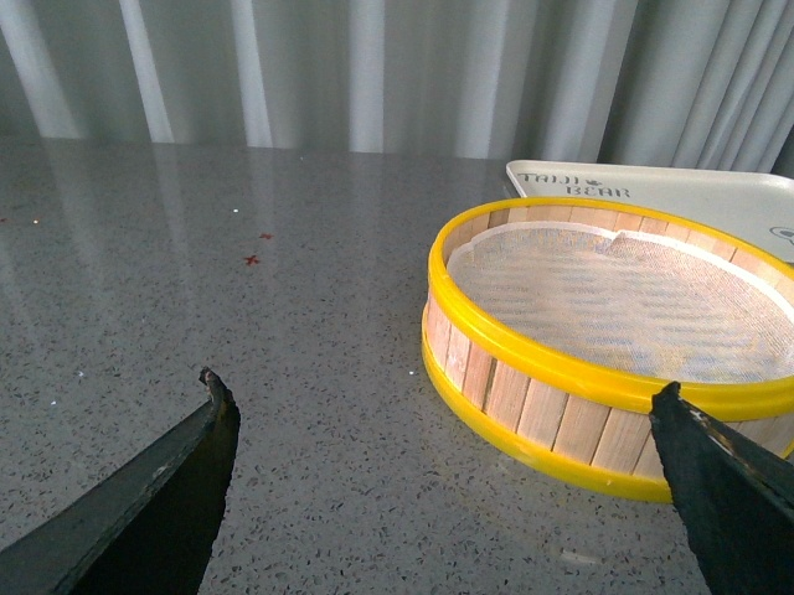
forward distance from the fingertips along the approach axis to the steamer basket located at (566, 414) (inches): 3
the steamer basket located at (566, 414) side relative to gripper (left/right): right
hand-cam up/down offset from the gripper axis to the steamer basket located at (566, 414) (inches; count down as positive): +3
